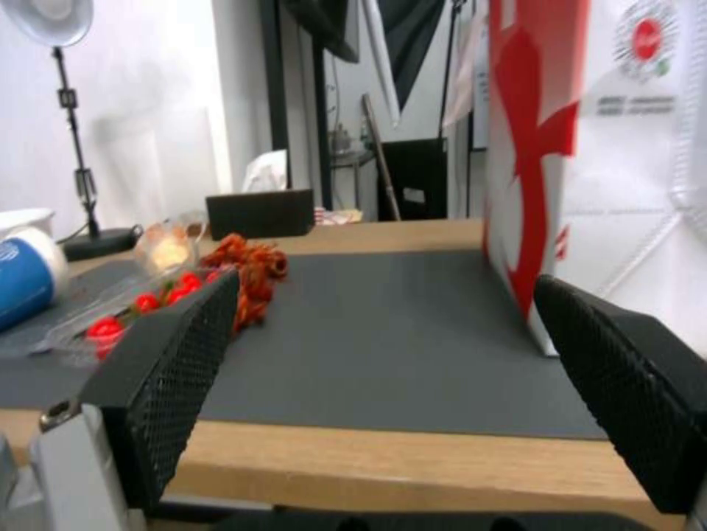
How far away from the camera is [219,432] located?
0.267 metres

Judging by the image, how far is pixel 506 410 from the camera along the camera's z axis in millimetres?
258

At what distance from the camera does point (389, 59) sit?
1301 mm

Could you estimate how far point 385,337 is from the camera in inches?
14.48

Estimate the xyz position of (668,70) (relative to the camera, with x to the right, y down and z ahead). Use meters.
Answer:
(0.224, -0.105, 0.254)

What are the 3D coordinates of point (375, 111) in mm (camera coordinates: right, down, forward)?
(167, -915, 2813)

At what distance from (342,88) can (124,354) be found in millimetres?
2906

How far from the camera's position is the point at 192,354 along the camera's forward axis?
0.092m

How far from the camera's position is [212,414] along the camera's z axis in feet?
0.938

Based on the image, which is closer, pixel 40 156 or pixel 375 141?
pixel 40 156

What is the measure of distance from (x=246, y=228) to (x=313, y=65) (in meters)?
0.775

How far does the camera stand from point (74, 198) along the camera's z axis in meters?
1.016

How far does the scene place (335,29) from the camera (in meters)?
1.159

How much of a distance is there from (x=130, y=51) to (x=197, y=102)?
19.6 centimetres

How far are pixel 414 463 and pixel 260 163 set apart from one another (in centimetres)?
72.2

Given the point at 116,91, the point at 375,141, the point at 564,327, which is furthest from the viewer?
the point at 375,141

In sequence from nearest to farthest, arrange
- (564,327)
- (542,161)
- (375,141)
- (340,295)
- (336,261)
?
(564,327)
(542,161)
(340,295)
(336,261)
(375,141)

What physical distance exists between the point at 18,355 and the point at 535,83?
1.876ft

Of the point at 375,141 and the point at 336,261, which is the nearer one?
the point at 336,261

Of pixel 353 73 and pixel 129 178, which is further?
pixel 353 73

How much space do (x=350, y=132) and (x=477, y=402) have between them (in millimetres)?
2720

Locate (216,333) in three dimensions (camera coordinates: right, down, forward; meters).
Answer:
(-0.041, 0.015, 0.107)

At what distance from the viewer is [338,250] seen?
671 mm
